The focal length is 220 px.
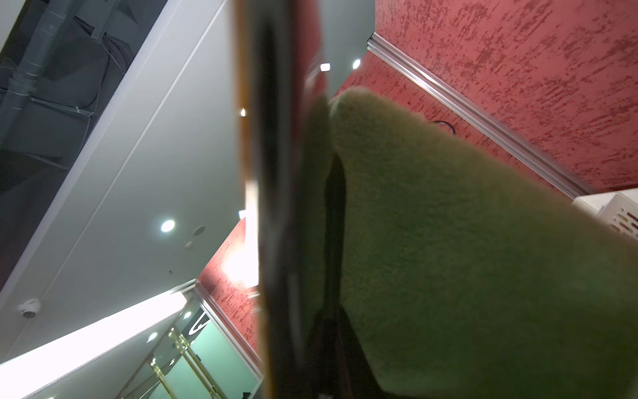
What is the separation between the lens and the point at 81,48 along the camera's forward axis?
1282 millimetres

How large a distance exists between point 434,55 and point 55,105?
2021 millimetres

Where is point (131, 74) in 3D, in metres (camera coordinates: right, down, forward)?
(-1.065, -0.651, 1.296)

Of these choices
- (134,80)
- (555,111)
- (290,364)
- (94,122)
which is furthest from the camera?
(94,122)

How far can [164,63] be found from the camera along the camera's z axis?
1355 mm

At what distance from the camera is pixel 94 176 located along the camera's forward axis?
146.4cm

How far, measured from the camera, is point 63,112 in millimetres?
1375

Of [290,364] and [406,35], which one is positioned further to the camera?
[406,35]

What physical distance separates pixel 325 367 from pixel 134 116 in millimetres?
1845

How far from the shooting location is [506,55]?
438mm

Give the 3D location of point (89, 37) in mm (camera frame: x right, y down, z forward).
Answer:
(-1293, -844, 1279)

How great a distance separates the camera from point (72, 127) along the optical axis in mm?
1453

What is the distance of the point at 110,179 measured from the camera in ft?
5.110

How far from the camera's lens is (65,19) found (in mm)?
1082

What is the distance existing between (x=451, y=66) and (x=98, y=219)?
7.629 feet

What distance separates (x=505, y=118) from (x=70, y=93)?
2175 millimetres

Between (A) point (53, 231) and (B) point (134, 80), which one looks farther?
(A) point (53, 231)

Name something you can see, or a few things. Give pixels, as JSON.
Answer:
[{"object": "green cloth", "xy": [466, 259]}]
